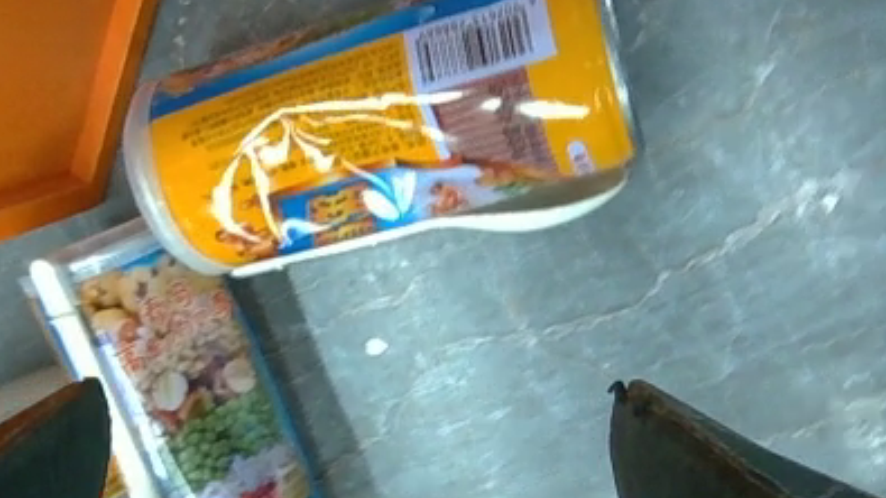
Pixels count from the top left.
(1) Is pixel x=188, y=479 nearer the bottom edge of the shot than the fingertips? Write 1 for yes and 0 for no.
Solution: 1
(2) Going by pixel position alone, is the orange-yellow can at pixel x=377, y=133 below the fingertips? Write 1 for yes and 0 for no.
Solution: 0
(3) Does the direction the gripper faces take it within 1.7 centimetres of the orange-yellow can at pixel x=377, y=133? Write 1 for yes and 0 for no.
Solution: 0
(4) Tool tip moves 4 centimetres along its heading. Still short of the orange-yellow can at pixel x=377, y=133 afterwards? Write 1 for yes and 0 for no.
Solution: 1
